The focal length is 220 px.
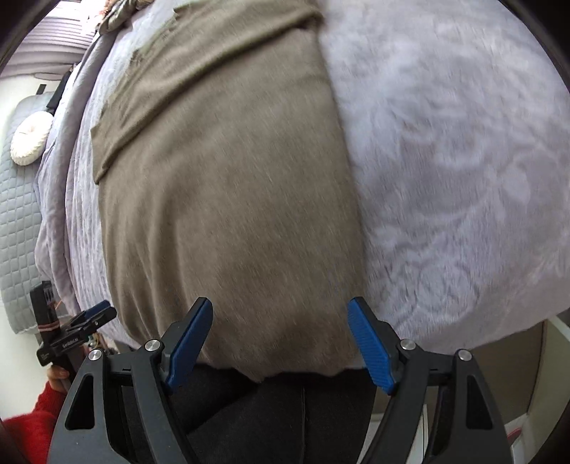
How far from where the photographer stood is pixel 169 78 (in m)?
0.191

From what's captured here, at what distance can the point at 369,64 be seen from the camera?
4.05 inches

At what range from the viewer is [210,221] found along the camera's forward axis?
167 mm

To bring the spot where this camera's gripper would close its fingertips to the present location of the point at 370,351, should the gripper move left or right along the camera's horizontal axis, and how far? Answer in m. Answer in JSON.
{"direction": "right", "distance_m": 0.039}

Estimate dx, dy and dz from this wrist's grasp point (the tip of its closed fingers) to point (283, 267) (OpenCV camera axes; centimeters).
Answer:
(0.1, -2.0, 1.6)

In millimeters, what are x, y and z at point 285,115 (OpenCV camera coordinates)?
(4, -87, 132)

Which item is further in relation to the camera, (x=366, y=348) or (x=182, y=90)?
(x=182, y=90)

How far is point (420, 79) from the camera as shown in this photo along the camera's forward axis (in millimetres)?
88

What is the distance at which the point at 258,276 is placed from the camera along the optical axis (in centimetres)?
15.3

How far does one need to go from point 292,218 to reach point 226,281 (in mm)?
71

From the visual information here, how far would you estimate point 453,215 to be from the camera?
0.108m

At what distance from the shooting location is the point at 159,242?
0.201 metres

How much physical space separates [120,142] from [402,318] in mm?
418

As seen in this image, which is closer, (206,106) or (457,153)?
(457,153)

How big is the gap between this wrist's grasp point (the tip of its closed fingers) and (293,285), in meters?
0.021

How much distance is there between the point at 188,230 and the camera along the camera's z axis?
180mm

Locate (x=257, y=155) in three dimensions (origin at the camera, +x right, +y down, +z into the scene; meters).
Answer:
(-0.016, -0.060, 0.143)

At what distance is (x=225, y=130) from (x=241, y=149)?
0.087ft

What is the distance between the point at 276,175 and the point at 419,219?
3.95 inches

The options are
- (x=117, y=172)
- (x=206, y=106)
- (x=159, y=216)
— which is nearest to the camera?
(x=206, y=106)

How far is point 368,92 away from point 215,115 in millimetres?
123

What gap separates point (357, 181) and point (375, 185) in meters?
0.012

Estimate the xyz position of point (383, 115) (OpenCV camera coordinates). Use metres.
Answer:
(0.065, -0.080, 0.109)

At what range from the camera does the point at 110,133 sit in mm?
277

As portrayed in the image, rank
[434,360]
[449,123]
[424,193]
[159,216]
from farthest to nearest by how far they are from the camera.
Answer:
[159,216] > [424,193] > [449,123] > [434,360]

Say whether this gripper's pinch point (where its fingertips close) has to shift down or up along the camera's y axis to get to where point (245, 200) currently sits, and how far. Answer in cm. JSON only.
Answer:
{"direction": "up", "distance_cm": 6.6}

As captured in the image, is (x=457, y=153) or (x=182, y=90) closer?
(x=457, y=153)
